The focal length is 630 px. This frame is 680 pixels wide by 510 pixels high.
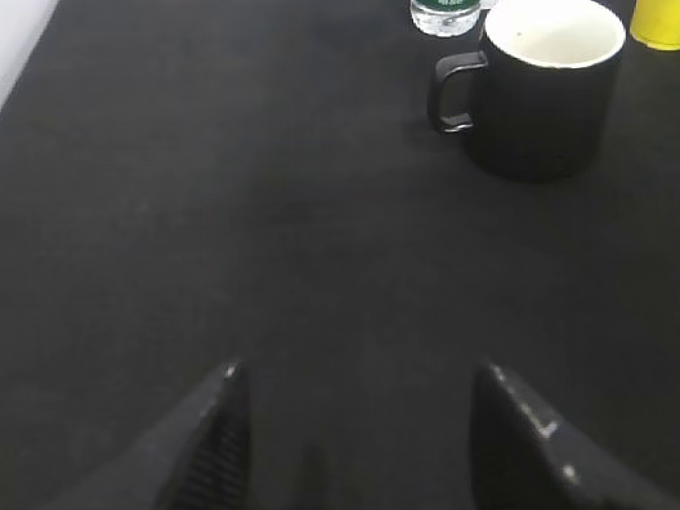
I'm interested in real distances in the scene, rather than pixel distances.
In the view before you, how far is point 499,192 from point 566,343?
112 millimetres

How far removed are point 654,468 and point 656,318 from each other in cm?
8.3

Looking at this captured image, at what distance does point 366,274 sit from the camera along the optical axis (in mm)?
356

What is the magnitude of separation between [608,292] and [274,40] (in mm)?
336

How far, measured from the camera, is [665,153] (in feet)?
1.359

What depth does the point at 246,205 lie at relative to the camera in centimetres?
39.6

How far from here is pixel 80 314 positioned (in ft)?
1.129

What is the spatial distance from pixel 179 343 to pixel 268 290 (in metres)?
0.055

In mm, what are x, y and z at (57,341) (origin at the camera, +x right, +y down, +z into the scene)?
(-147, 45, 334)

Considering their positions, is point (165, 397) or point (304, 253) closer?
point (165, 397)

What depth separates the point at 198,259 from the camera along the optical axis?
14.50 inches

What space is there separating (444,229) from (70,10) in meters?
0.411

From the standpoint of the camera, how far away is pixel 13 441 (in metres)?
0.298

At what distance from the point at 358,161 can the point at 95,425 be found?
0.737 ft

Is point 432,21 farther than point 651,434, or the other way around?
point 432,21

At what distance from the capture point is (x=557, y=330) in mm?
328

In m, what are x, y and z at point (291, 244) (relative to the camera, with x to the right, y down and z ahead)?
(-0.029, -0.006, 0.373)

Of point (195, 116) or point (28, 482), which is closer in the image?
point (28, 482)

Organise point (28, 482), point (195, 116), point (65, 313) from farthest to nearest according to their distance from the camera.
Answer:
point (195, 116) → point (65, 313) → point (28, 482)

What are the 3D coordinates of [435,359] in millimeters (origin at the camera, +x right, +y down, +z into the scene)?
(48, 53, 319)

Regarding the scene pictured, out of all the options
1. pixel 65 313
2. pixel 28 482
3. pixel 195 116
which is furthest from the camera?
pixel 195 116

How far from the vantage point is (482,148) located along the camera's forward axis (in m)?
0.404

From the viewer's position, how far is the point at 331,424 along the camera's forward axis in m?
0.298
